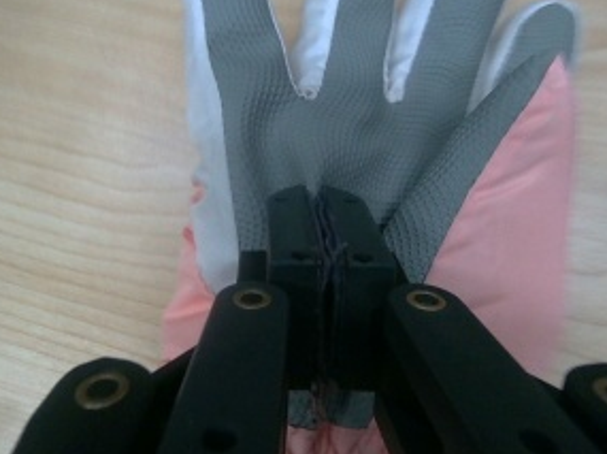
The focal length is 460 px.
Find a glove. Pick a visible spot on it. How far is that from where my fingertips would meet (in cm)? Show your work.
Where the fingertips would meet: pixel (302, 233), depth ≈ 11.2 cm
Glove: pixel (407, 116), depth ≈ 16.5 cm
Forward = object depth - fingertip depth = 16.5 - 11.2 = 5.3 cm
Right of the fingertips ≈ 4.2 cm
Down from the fingertips ≈ -3.9 cm
Distance = √(forward² + right² + down²) = √(5.3² + 4.2² + (-3.9)²) = 7.8 cm
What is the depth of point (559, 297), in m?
0.139
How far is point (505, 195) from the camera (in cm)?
14.6
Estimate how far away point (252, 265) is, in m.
0.094
